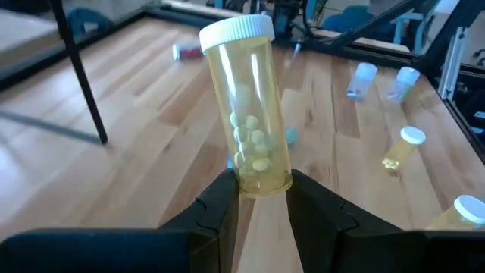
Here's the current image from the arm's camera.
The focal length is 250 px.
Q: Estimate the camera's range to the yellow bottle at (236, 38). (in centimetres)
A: I'd estimate 8.6 cm.
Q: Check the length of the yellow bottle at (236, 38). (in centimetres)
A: It comes to about 6.5 cm.
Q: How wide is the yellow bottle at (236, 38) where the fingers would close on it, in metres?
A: The yellow bottle at (236, 38): about 0.024 m.
